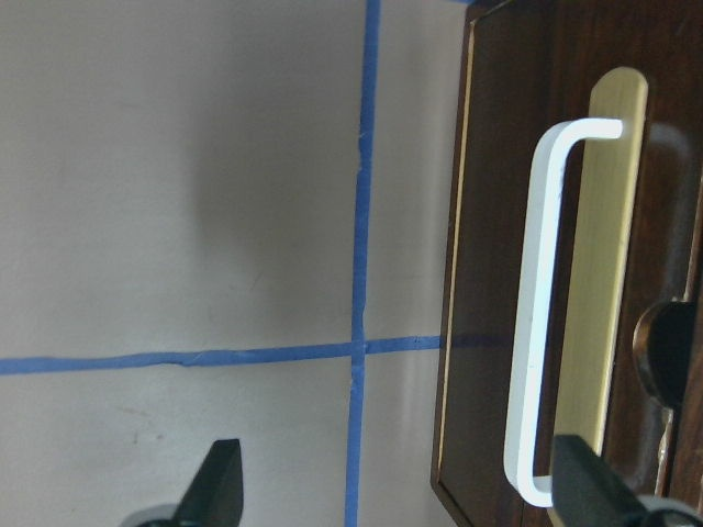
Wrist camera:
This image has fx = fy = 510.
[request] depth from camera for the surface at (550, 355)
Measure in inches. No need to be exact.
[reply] 9 inches
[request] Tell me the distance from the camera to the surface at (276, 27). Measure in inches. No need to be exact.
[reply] 12 inches
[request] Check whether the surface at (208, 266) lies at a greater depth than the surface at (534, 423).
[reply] yes
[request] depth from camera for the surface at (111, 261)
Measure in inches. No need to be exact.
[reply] 12 inches
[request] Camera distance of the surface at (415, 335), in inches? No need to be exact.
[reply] 15 inches
